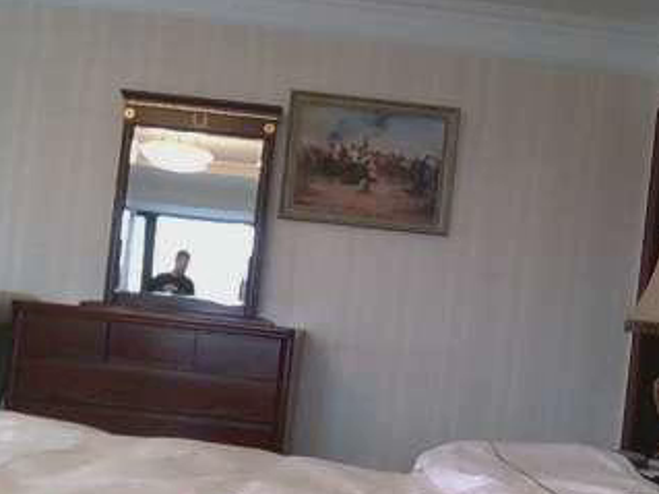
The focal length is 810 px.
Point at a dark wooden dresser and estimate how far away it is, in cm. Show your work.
Position in the image: (131, 373)
Opposite edges: (13, 356), (288, 388)
Size in the image = √((288 - 13)² + (388 - 356)²) = 277 px
True size ≈ 113.3 cm
Distance from the camera = focal length × true size / size in the image = 810 × 113.3 / 277 = 331.3 cm
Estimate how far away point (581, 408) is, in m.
3.870
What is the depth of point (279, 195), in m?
3.814
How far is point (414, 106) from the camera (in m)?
3.841
